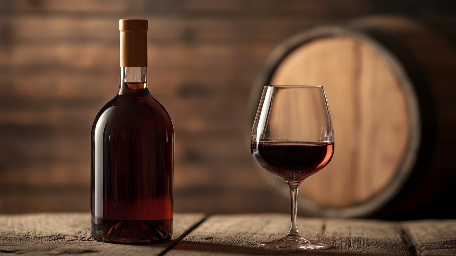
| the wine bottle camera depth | 40.0 inches |
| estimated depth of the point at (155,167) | 40.2 inches |
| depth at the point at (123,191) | 39.8 inches |
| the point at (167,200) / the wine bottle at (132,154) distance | 3.0 inches |
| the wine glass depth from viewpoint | 41.0 inches |
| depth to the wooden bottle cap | 40.3 inches |
